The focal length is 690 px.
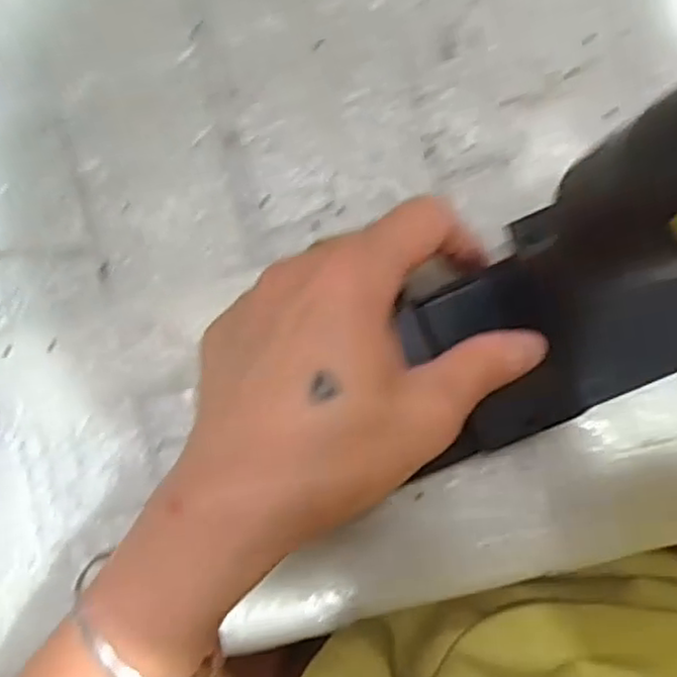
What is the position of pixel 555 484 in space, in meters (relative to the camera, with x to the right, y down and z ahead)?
(0.081, 0.057, 0.269)

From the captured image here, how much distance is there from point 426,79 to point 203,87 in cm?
8.7

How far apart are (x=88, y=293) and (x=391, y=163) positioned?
0.131 m

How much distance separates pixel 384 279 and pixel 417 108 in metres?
0.105

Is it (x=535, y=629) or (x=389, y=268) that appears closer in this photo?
(x=389, y=268)

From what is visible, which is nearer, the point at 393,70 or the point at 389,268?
the point at 389,268

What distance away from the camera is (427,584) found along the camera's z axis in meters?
0.263

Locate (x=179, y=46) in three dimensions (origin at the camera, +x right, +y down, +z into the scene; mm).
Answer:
(-66, -116, 288)

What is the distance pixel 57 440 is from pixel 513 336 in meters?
0.181

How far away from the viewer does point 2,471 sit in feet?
0.876

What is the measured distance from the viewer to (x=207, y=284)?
0.914 feet

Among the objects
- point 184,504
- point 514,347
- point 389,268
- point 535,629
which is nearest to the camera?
point 184,504

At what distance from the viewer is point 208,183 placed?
0.281 m

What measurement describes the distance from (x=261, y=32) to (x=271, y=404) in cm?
16.9

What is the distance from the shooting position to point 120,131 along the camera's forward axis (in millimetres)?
284

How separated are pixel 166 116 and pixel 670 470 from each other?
0.239m

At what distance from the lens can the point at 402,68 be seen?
0.941 ft

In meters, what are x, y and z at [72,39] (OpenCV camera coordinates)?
(-0.110, -0.120, 0.287)

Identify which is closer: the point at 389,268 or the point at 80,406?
the point at 389,268

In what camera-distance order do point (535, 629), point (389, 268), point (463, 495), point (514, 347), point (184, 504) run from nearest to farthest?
point (184, 504) → point (389, 268) → point (514, 347) → point (463, 495) → point (535, 629)

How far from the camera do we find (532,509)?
0.267 m

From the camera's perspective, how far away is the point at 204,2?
28.9 cm

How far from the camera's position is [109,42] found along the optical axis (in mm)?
288
